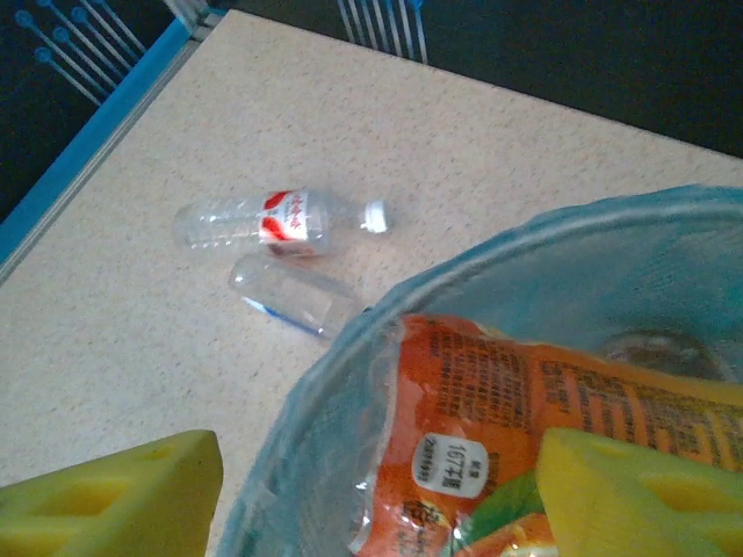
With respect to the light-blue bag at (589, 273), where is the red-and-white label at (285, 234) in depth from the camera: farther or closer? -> farther
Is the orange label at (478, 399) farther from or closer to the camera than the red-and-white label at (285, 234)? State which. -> closer
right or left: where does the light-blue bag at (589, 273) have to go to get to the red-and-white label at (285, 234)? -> left
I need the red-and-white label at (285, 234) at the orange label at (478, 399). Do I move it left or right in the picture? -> right
